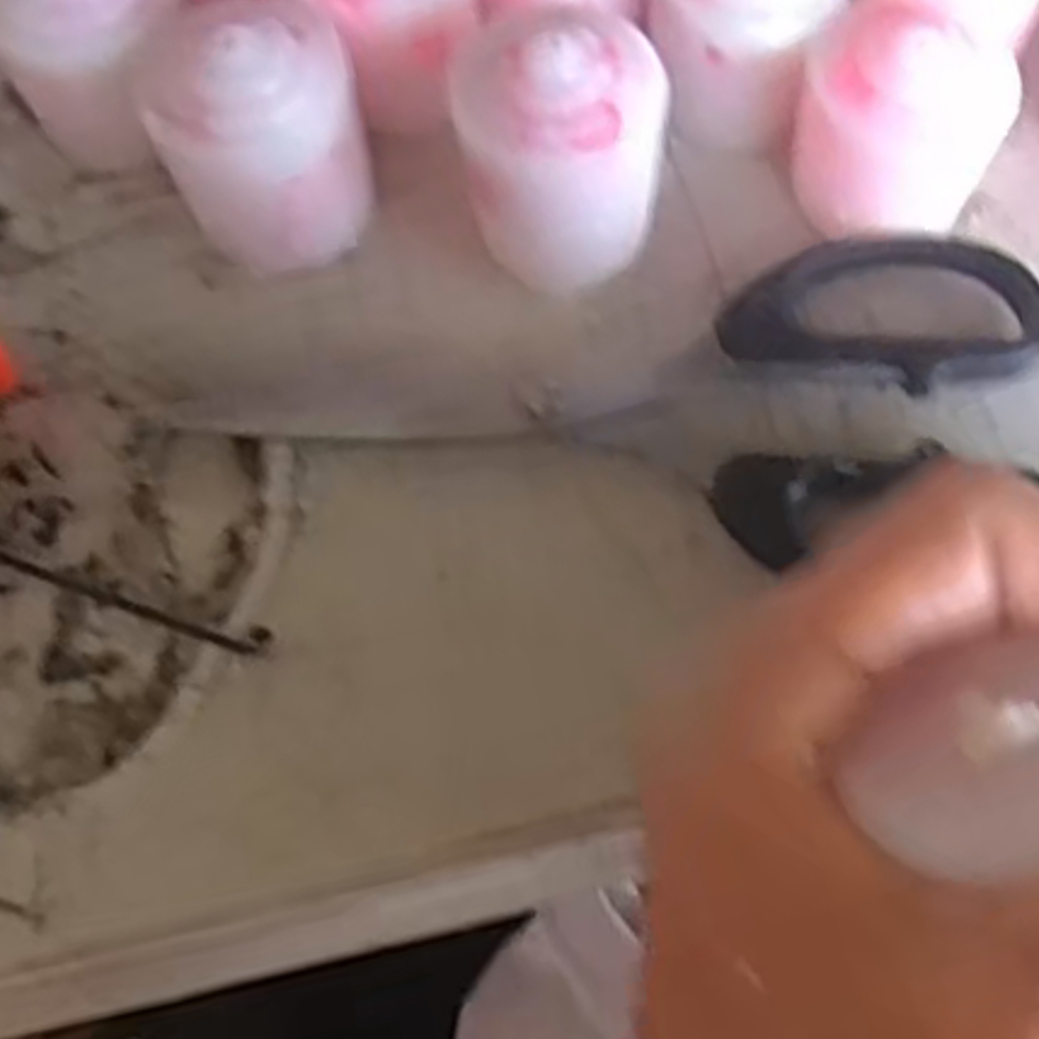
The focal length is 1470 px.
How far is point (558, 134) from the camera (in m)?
0.257
